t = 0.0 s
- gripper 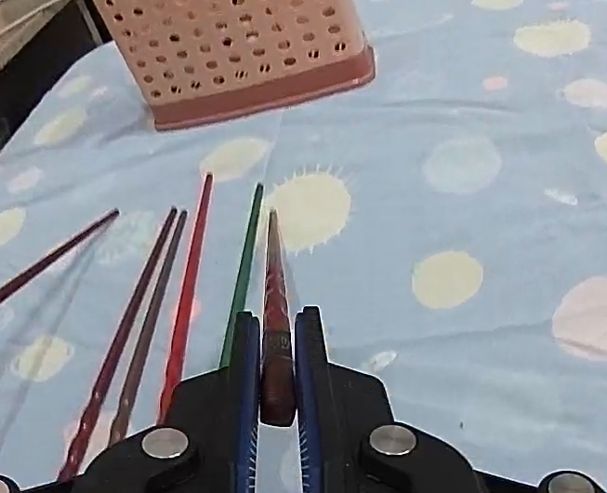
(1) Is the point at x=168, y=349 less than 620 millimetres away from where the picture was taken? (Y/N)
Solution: Y.
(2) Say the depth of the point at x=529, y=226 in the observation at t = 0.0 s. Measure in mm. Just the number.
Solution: 278
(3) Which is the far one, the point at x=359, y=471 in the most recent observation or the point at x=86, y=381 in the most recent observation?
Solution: point at x=86, y=381 in the most recent observation
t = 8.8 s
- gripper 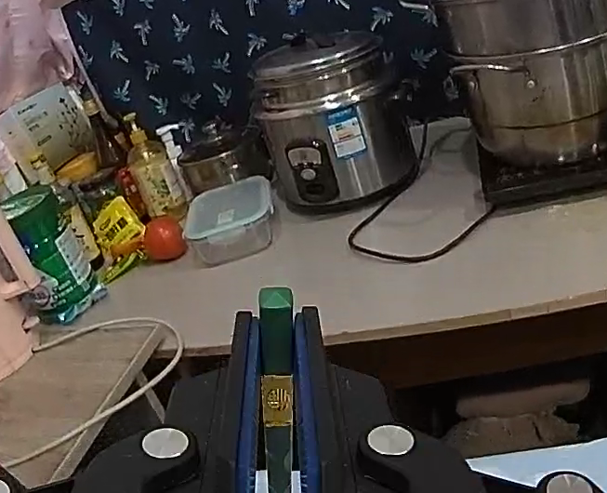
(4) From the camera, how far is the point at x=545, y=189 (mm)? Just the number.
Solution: 754
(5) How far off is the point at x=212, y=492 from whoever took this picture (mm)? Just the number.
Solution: 76
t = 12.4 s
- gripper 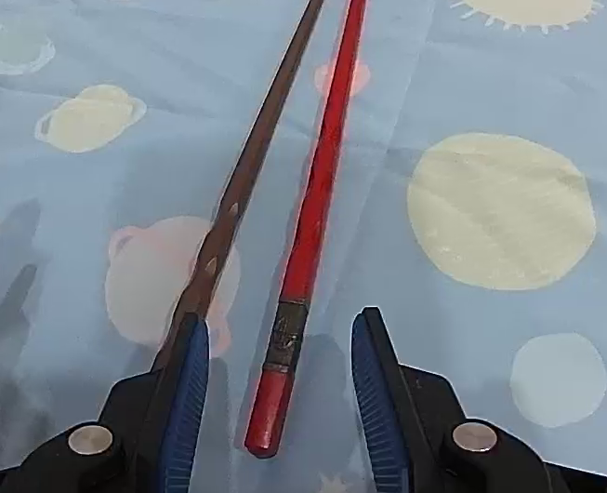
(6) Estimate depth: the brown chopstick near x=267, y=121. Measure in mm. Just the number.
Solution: 184
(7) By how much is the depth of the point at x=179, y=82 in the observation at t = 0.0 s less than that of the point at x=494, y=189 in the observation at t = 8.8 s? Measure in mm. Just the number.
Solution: 353
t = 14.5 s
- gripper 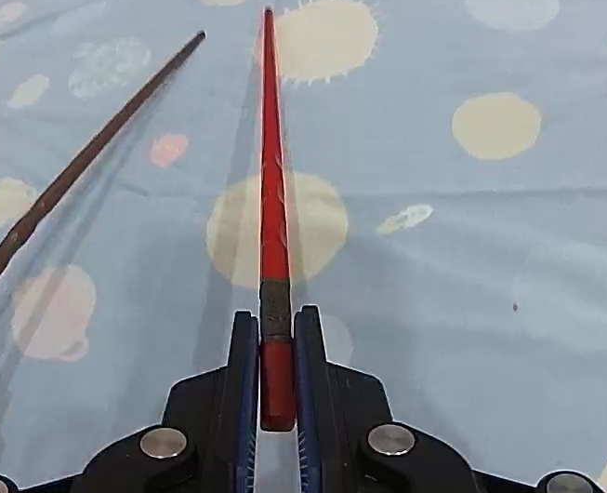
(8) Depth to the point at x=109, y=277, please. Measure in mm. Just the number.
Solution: 217
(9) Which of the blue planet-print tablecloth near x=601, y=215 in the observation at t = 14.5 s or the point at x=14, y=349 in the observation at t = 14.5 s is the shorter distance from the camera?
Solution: blue planet-print tablecloth near x=601, y=215 in the observation at t = 14.5 s
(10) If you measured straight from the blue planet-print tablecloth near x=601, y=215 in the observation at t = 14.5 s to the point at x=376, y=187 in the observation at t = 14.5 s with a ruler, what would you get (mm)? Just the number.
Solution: 83
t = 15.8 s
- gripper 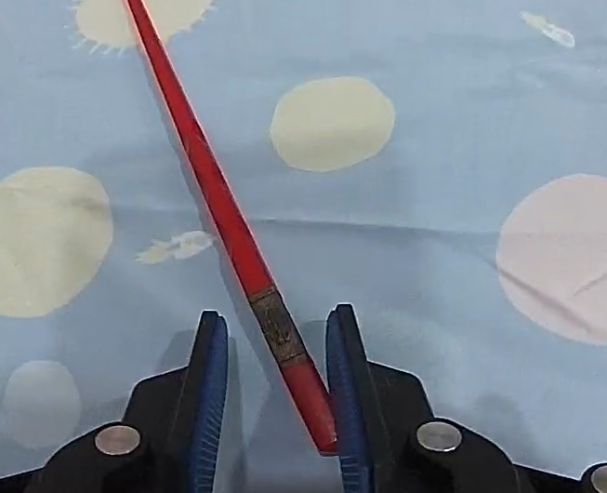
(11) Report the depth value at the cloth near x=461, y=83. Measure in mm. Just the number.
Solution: 159
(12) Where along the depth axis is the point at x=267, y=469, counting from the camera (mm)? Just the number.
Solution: 119
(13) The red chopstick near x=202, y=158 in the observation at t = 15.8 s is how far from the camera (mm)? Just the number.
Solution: 160
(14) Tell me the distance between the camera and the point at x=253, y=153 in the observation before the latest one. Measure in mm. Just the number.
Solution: 234
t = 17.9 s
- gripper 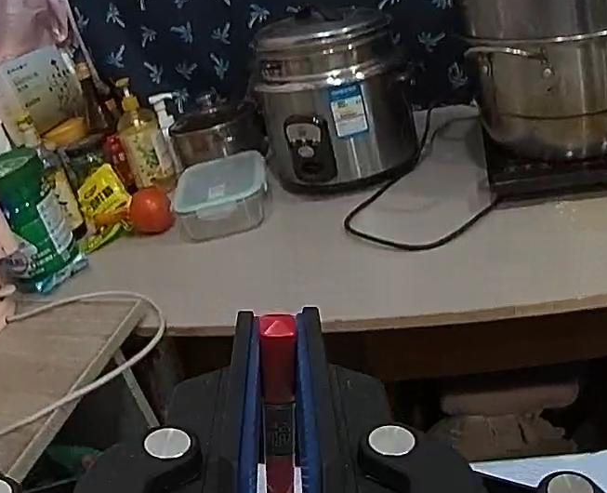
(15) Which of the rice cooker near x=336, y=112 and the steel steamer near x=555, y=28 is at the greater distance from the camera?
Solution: rice cooker
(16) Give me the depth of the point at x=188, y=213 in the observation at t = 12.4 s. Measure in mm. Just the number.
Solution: 172
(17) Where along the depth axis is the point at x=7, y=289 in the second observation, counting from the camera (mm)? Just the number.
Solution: 746
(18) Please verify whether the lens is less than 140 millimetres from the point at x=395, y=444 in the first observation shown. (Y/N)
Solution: Y.
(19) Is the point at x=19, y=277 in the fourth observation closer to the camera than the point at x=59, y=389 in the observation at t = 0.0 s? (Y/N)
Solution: Y.
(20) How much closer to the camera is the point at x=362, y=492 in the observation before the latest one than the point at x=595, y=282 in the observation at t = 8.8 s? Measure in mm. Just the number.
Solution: 510
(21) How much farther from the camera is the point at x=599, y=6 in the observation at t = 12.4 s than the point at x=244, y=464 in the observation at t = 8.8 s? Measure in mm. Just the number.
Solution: 102
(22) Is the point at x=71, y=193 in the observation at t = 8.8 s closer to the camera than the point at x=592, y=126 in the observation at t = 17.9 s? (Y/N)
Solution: N.
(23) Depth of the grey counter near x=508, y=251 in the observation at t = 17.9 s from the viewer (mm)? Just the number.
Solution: 658
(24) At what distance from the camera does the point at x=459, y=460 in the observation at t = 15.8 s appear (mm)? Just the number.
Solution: 76
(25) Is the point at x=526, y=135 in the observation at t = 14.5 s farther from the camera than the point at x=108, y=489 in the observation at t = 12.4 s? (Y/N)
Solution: Y.
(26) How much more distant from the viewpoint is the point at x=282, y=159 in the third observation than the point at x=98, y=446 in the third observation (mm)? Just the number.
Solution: 98
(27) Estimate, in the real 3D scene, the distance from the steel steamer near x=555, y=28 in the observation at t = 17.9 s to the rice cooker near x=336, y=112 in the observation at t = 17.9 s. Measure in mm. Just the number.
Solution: 340
